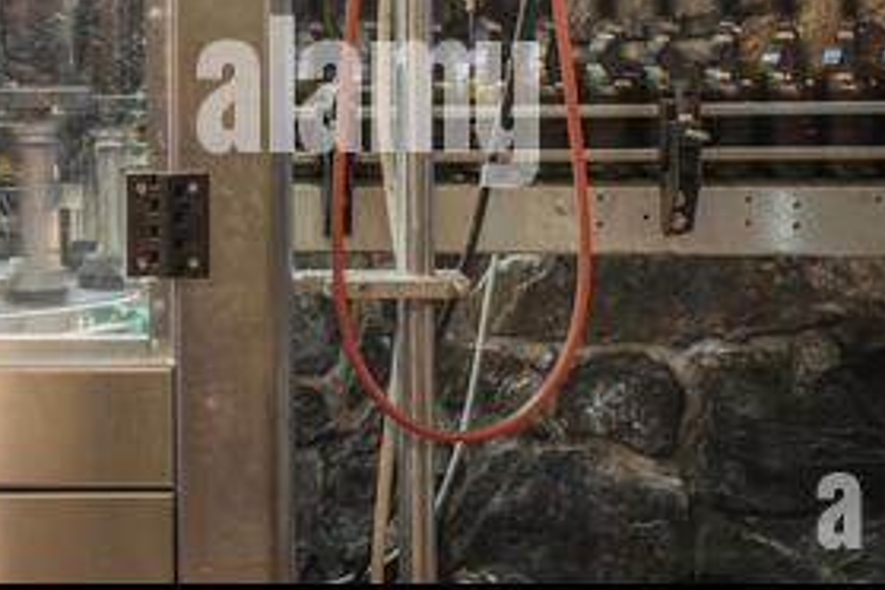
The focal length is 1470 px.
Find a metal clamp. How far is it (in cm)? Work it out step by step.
Location: (680, 163)
Edge pixels: (677, 233), (683, 84)
Span in pixels = √((683 − 677)² + (233 − 84)²) = 149 px
Physical span ≈ 20.0 cm
Depth = focal length × physical span ÷ span in pixels = 1470 × 20.0 ÷ 149 = 197.3 cm
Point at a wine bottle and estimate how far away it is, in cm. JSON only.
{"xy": [845, 80], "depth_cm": 223.3}
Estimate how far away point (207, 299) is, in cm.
166.5
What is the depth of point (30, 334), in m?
1.705
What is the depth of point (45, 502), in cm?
167.0
